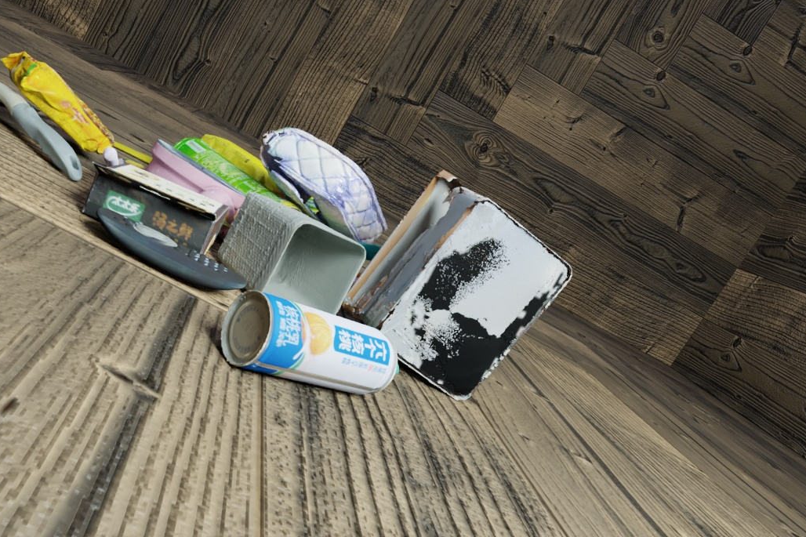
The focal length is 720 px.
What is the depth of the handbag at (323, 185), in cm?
90.6
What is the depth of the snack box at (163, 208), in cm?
66.4
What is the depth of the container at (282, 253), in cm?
69.9
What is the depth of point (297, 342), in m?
0.50
